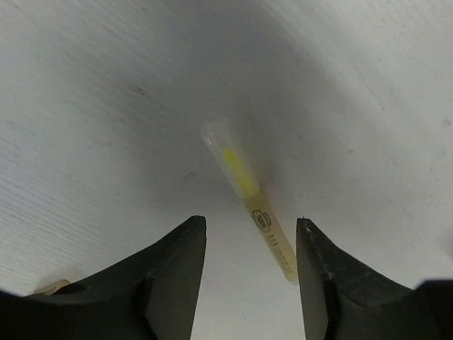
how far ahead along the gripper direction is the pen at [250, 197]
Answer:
2.3cm.
